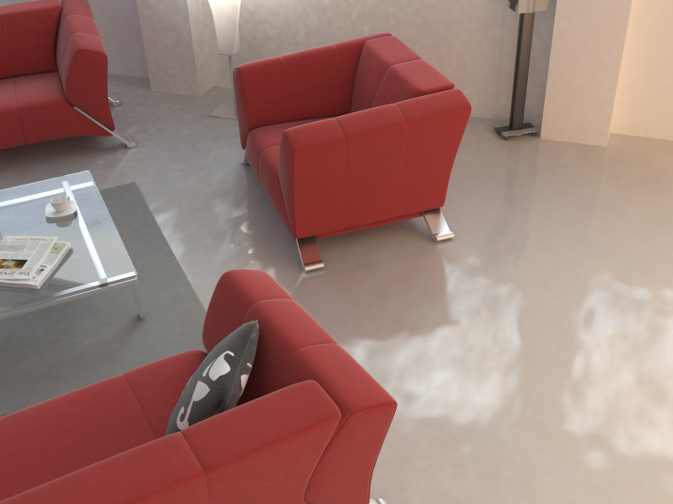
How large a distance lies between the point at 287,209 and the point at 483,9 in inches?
79.4

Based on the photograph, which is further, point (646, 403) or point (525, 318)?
point (525, 318)

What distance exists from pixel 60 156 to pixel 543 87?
3070 mm

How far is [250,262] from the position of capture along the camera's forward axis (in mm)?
4243

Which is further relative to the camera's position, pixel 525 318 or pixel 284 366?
pixel 525 318

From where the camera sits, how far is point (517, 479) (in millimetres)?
3013

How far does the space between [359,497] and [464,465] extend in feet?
1.87

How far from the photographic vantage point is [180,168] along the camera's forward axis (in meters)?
5.12

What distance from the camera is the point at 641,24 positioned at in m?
4.91

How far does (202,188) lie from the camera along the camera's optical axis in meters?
4.90

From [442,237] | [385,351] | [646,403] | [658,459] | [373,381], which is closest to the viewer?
[373,381]

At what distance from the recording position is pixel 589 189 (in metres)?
4.74

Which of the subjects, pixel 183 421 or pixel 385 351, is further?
pixel 385 351

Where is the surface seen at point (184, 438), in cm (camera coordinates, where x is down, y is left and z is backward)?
(51, 41, -225)

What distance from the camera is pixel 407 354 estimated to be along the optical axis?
3.61 m

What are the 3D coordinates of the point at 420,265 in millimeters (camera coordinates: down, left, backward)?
(67, -420, -4169)

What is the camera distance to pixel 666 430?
319 centimetres

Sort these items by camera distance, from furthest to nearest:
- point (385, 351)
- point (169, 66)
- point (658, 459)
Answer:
point (169, 66), point (385, 351), point (658, 459)

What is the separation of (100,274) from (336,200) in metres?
1.19

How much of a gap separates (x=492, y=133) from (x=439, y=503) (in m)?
3.01

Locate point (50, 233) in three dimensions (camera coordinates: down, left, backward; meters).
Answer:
(-0.09, 1.37, -3.98)

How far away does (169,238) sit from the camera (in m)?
4.45

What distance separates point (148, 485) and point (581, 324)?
229 centimetres
